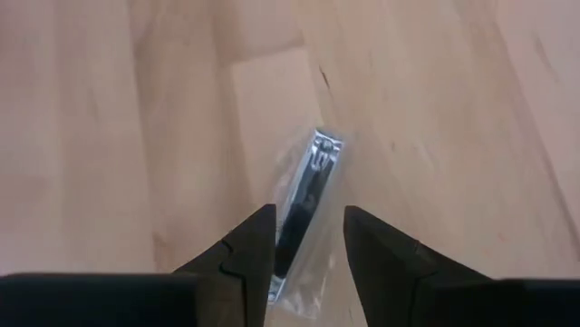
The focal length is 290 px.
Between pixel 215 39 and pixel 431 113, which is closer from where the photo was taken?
pixel 431 113

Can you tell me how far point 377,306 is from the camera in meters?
0.077

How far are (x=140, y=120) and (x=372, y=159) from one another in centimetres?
12.1

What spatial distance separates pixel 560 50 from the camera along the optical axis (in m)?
0.137

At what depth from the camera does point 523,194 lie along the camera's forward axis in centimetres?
12.7

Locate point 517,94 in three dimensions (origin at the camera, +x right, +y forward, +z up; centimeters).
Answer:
(10.7, 13.6, 3.3)

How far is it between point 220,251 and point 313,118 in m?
0.091

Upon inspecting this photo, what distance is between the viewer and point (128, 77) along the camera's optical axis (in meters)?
0.161

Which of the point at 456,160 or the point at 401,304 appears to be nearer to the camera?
the point at 401,304

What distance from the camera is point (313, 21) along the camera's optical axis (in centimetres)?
15.4

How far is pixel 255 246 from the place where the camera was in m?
0.071

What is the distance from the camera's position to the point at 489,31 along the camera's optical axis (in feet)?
0.468

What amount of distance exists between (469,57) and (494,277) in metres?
0.101

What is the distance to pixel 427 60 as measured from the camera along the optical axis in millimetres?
143

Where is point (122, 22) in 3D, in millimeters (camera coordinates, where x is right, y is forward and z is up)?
(-95, 168, 82)

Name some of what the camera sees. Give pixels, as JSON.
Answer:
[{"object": "clear wrapper", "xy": [312, 177]}]

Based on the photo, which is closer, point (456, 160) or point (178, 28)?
point (456, 160)

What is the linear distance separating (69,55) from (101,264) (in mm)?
120
